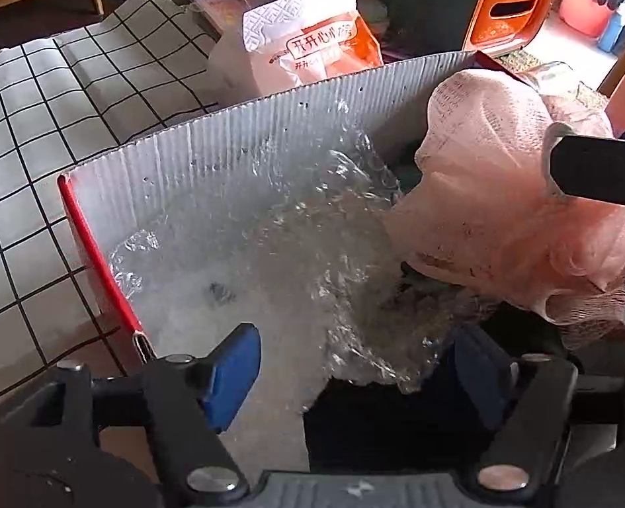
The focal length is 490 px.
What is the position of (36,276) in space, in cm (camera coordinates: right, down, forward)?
(-17.0, 1.6, 27.2)

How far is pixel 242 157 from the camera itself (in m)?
0.25

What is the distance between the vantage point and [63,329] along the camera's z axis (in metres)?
0.26

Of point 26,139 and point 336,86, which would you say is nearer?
point 336,86

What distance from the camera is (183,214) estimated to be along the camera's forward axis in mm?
252

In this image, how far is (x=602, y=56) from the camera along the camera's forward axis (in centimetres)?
198.2

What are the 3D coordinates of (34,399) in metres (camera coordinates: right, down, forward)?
(-0.052, 0.028, 0.079)

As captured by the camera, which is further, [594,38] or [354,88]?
[594,38]

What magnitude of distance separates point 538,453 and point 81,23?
5.487 ft

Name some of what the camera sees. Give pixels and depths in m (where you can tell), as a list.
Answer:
- red-edged box (100, 251)
- checked cloth (0, 132): 0.342 m

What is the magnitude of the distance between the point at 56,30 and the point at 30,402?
5.278 feet

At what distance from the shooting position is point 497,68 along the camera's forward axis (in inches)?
11.68

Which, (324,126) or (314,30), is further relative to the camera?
(314,30)

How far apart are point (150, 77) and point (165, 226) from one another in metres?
0.21

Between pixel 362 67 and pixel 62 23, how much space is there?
1406mm

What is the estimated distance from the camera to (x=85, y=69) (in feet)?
1.32

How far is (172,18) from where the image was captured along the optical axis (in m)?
0.45

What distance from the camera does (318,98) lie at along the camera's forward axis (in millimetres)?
255
